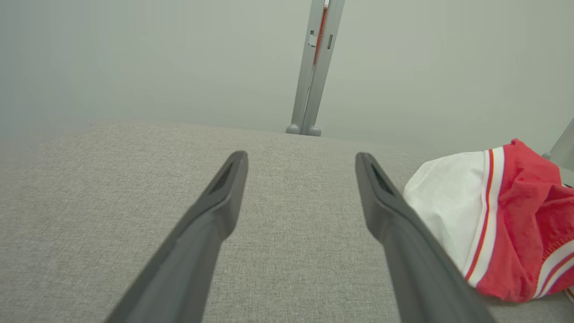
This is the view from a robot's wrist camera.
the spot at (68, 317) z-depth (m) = 0.172
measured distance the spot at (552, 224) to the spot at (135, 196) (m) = 0.394
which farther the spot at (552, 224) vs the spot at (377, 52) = spot at (377, 52)
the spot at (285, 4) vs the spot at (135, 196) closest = spot at (135, 196)
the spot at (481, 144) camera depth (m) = 0.886
